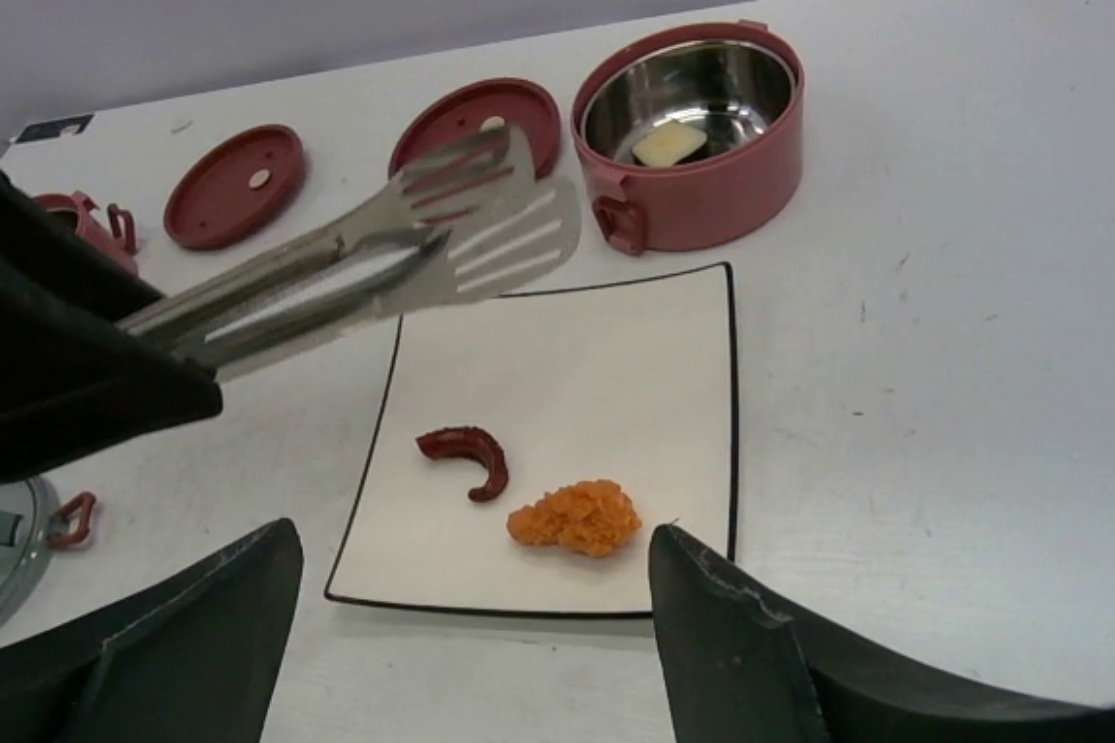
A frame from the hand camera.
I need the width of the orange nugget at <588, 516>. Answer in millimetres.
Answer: My estimate is 35 millimetres.
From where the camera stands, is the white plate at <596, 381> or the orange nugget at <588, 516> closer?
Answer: I'd say the orange nugget.
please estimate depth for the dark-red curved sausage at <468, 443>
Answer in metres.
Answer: It's about 0.440 metres away.
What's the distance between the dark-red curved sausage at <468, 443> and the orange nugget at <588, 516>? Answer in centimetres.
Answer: It's about 10.1 centimetres.
